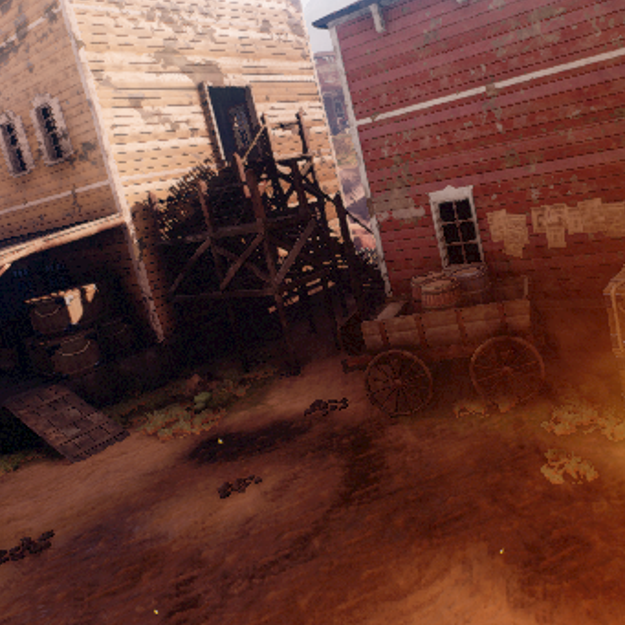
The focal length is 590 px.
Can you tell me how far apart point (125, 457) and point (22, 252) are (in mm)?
4864

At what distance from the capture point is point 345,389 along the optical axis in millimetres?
11660

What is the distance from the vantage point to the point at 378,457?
28.5 feet

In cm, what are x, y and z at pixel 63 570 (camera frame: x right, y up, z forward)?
(-294, -311, 827)

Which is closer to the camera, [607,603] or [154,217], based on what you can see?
[607,603]

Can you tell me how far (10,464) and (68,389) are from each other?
1.80 metres

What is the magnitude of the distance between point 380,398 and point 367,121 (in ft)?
18.0

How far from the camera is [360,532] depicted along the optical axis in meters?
7.06

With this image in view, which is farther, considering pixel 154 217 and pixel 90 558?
pixel 154 217

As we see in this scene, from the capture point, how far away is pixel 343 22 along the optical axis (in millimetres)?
11255

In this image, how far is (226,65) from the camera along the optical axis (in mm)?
16818

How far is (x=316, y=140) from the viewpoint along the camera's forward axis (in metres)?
19.5

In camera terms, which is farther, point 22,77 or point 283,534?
point 22,77

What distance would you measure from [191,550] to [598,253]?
7.52 m

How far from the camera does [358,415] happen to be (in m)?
10.3

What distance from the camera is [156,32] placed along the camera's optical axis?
15290mm

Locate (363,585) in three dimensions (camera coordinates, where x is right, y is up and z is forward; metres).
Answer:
(0.57, -2.70, 6.19)

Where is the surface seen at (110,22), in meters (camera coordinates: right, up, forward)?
(-4.73, 7.00, 14.43)

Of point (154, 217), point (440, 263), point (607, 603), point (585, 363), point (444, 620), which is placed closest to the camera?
point (607, 603)

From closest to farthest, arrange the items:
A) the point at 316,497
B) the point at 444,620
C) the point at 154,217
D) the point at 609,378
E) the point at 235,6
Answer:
the point at 444,620
the point at 316,497
the point at 609,378
the point at 154,217
the point at 235,6

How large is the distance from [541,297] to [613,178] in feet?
8.37

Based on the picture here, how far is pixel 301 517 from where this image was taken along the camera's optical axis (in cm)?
776

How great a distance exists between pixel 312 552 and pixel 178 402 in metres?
6.95
